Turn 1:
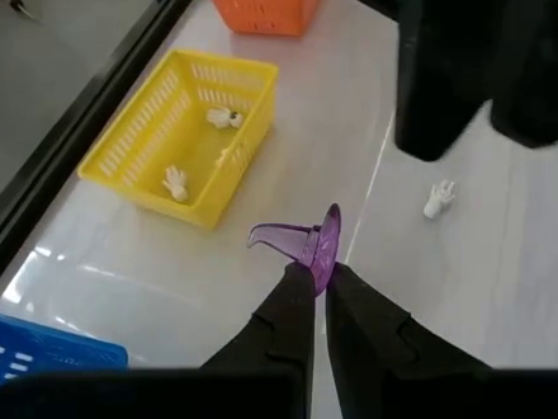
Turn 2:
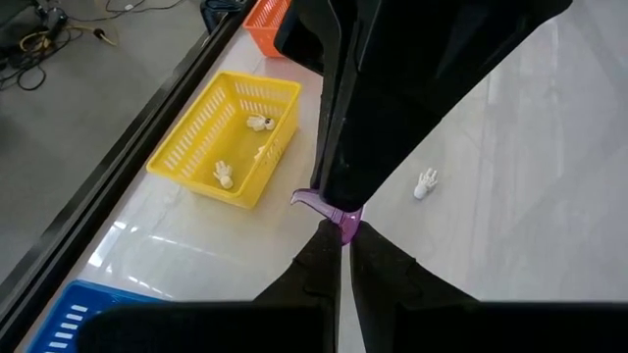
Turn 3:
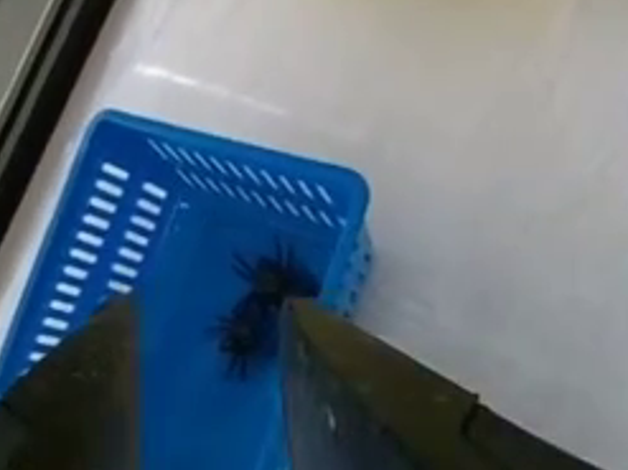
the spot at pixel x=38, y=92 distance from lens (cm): 37.1
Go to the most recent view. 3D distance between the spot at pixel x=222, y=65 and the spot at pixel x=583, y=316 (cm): 17.3
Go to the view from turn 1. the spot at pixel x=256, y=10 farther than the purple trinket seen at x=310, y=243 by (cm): 32.3
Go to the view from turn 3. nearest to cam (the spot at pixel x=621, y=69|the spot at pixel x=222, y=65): spot at pixel x=621, y=69
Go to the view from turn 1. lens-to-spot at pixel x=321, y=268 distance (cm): 10.1
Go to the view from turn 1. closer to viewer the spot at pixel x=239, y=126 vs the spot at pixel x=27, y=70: spot at pixel x=239, y=126
